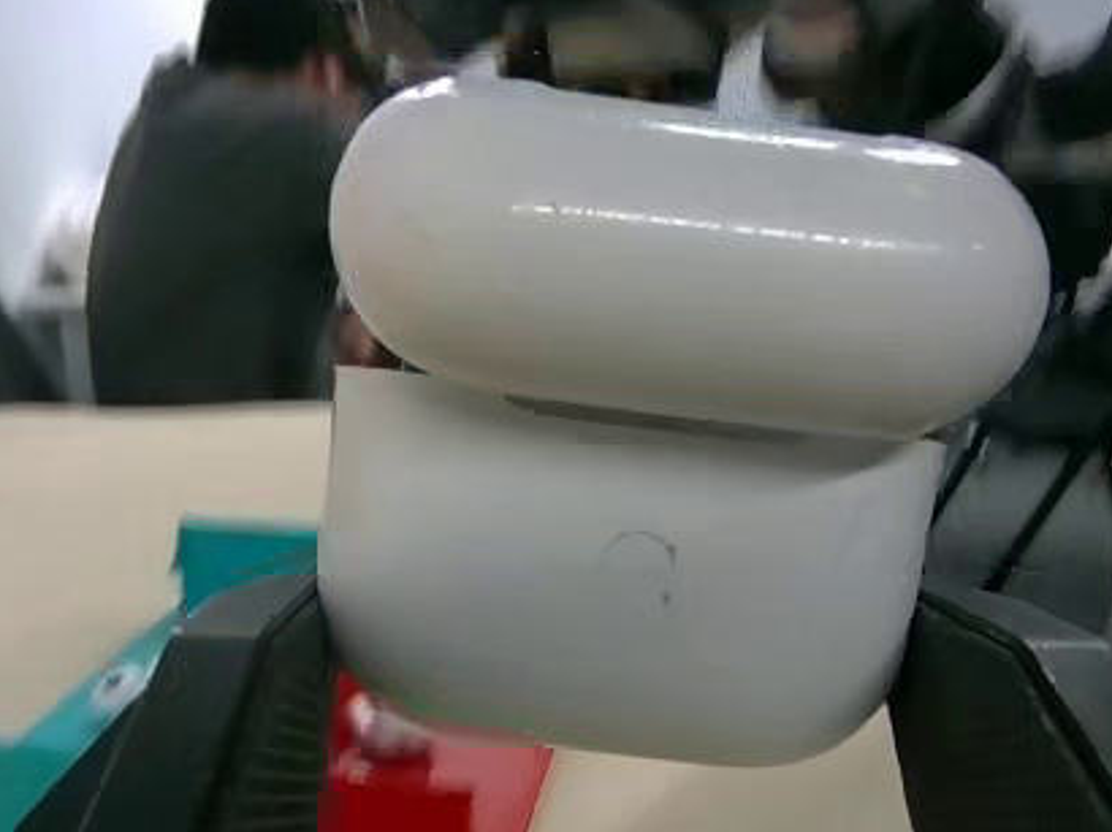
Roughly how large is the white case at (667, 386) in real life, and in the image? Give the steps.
True size ≈ 5.1 cm
Edges: (611, 752), (710, 115)
Apparent size = √((710 - 611)² + (752 - 115)²) = 645 px
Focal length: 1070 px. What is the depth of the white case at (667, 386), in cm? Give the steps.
Depth = focal length × true size / apparent size = 1070 × 5.1 / 645 = 8.5 cm
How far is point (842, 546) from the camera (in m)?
0.082
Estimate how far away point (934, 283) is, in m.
0.073
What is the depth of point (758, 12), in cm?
20.1
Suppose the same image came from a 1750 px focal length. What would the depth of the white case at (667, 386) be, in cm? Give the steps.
Depth = focal length × true size / apparent size = 1750 × 5.1 / 645 = 13.8 cm
